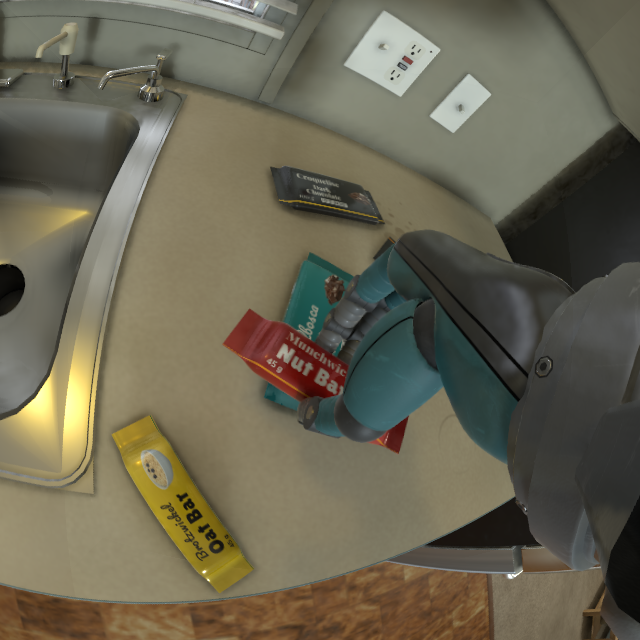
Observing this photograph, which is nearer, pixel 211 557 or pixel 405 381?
pixel 405 381

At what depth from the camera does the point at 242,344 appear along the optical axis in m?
0.175

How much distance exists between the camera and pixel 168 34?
30.9 centimetres

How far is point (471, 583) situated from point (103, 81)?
2244mm

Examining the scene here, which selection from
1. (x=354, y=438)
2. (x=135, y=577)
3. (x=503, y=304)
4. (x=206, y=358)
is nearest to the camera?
(x=503, y=304)

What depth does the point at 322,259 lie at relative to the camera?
0.336m

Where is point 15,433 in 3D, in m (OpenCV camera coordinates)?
(-0.196, 0.073, 0.131)

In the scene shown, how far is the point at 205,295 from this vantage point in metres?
0.256

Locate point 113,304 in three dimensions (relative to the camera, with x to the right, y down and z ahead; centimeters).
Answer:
(-15.7, -1.2, 21.1)

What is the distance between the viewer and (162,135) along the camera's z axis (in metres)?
0.310

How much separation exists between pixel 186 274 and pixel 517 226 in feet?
3.038

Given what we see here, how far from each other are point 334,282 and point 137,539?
279mm

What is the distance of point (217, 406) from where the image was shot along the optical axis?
0.722ft

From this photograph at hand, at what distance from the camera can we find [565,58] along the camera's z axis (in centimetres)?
33.8

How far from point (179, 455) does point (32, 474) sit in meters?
0.107

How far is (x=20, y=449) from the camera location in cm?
13.0

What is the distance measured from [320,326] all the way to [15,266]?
437 millimetres

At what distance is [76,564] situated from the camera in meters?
0.117

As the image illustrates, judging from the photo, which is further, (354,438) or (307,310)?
(307,310)

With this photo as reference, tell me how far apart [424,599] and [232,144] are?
1805 mm

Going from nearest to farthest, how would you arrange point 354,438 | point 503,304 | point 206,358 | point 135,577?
point 503,304, point 354,438, point 135,577, point 206,358

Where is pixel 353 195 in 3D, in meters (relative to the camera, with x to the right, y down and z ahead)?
(0.046, -0.171, 0.418)

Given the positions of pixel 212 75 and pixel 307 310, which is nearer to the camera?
pixel 307 310
